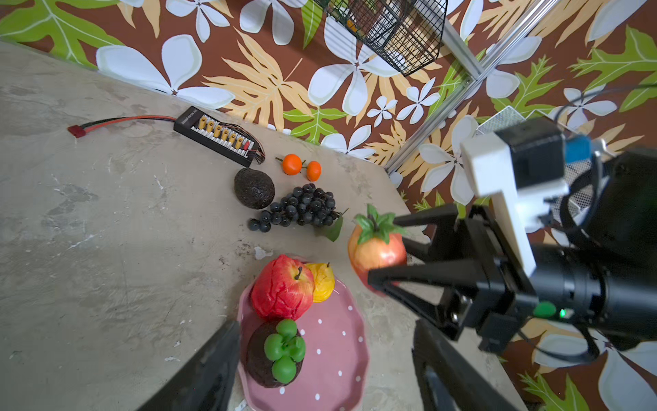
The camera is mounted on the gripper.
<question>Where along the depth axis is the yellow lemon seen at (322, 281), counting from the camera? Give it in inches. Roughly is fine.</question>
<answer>About 12 in.</answer>
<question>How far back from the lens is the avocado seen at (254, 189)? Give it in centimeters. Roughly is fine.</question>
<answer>That's 36 cm.</answer>
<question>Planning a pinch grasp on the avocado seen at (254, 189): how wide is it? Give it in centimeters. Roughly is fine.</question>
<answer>About 7 cm across.</answer>
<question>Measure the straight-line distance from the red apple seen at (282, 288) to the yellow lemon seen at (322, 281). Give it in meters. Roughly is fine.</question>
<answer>Straight line: 0.07 m.</answer>
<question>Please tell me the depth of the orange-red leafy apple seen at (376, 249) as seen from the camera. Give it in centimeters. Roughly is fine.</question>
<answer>Somewhere near 19 cm.</answer>
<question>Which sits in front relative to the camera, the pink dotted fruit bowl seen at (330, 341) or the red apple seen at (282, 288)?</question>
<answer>It's the red apple.</answer>
